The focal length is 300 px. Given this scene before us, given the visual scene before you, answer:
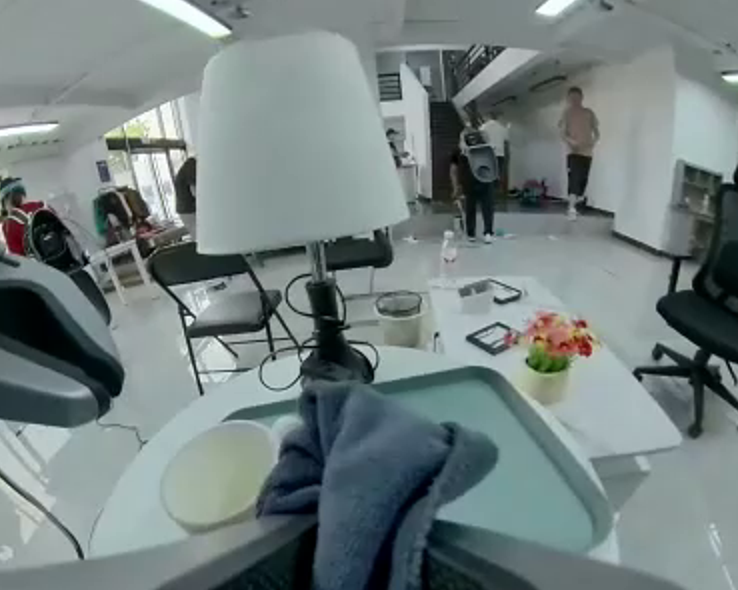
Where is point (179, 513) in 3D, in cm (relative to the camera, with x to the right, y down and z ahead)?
(-10.6, 11.7, 12.0)

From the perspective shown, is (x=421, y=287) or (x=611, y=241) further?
(x=611, y=241)

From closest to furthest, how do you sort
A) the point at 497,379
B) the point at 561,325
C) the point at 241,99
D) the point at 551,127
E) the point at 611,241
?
the point at 241,99, the point at 497,379, the point at 561,325, the point at 611,241, the point at 551,127

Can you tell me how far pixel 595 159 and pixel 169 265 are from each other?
5.129 meters

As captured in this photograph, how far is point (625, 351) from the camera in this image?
1.467m

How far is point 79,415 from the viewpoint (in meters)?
0.089

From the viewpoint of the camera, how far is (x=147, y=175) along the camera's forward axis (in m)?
4.379

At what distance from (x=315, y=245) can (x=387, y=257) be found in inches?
57.95

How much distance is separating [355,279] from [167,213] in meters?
3.774

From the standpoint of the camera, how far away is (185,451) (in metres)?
0.162

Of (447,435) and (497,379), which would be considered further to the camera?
(497,379)

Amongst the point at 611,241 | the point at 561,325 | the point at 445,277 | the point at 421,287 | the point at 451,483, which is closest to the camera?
the point at 451,483

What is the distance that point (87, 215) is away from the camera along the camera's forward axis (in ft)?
11.793

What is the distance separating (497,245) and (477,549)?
3923mm

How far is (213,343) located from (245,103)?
1930 mm

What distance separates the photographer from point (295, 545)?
67mm

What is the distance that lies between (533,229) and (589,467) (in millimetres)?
4571

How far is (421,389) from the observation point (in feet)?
1.141

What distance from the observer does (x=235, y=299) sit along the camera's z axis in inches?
59.02

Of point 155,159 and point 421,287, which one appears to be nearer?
point 421,287

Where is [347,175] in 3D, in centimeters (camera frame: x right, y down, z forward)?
(-1.6, -9.1, 23.0)

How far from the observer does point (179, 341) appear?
2.031 metres

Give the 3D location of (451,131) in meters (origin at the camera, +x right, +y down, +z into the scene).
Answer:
(1.367, -2.774, 4.928)
